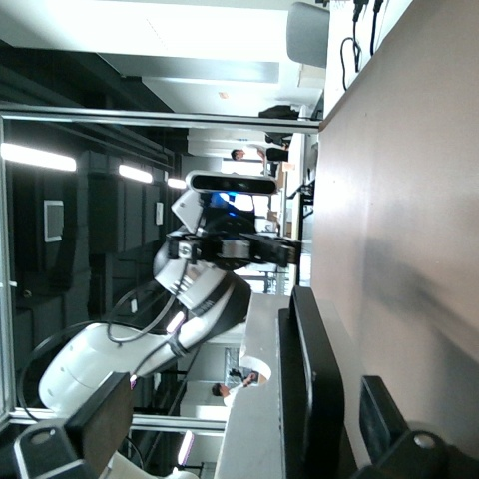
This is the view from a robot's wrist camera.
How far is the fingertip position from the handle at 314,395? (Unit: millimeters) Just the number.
32

